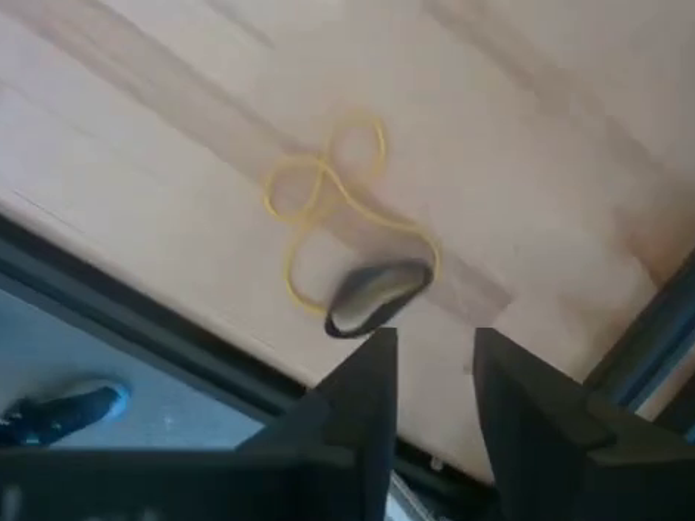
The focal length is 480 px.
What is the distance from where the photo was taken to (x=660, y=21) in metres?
0.20

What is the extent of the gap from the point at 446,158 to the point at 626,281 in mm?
115

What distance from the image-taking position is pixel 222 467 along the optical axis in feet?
0.12

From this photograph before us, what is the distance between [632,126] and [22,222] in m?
0.27

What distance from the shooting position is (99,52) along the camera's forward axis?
0.20 metres

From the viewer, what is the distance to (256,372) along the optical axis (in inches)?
9.22

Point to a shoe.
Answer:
(61, 413)

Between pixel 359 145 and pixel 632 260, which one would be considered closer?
pixel 359 145

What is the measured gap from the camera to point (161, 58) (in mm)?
197

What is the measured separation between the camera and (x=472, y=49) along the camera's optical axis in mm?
200

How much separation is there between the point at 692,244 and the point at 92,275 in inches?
11.35

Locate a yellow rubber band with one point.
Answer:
(341, 189)

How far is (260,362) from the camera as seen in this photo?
0.774ft

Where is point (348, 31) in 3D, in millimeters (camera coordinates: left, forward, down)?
(-1, 197, -94)

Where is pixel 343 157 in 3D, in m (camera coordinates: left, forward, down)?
(0.001, 0.210, -0.045)

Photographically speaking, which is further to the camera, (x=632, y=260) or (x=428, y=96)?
(x=632, y=260)

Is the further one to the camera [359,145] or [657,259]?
[657,259]

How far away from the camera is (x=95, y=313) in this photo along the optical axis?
8.73 inches

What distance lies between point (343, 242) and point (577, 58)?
0.435 feet
